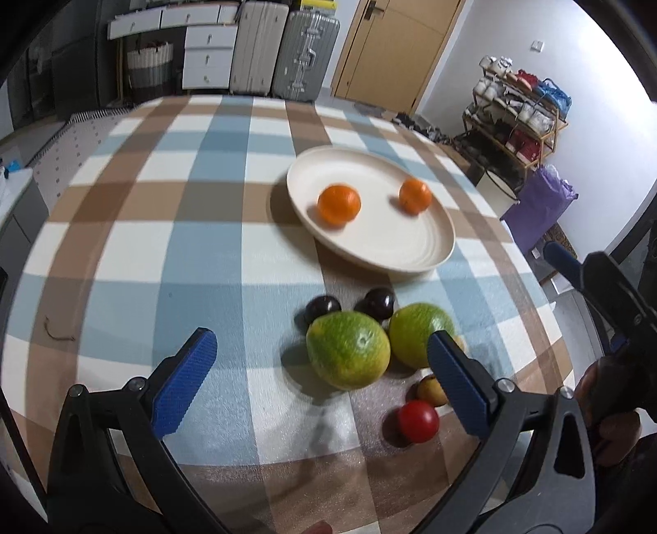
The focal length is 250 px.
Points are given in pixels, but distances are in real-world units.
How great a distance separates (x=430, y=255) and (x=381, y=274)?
69 millimetres

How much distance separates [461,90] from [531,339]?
93.08 inches

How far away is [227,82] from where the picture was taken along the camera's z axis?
132.8 centimetres

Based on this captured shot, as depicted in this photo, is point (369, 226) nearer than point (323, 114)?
Yes

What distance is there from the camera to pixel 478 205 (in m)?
0.40

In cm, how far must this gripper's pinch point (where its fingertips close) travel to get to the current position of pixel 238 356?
6.4

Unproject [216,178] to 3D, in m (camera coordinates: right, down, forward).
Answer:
(-0.113, -0.085, 0.247)

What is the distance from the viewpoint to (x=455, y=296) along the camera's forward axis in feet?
0.78

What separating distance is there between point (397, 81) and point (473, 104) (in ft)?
3.13

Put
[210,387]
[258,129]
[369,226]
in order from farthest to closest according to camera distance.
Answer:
[258,129] → [369,226] → [210,387]

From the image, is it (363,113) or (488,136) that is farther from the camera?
(363,113)

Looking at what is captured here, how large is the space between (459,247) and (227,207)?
28.0 centimetres

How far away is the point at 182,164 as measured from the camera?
0.25 m

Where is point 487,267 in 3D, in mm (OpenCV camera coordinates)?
(224, 13, 289)

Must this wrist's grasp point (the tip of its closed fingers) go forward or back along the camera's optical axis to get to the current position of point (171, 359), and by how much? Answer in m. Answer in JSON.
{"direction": "back", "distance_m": 0.056}

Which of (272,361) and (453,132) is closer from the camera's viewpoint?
(272,361)

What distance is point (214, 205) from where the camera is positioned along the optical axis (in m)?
0.22

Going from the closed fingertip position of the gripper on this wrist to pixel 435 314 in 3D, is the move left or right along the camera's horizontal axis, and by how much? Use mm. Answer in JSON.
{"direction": "right", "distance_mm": 77}

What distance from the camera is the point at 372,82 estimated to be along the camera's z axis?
194.1 cm

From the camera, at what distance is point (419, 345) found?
0.484 ft

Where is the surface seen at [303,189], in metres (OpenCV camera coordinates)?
(-0.019, -0.071, 0.258)

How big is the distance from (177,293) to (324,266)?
0.399 ft

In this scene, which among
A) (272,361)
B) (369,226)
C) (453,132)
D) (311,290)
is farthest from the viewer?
(453,132)

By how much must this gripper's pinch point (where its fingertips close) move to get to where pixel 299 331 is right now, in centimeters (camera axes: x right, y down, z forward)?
(-1.5, 1.7, 4.2)

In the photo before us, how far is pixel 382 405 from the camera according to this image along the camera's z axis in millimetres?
152

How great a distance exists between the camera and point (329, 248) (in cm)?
20.8

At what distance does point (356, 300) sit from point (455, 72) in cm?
261.0
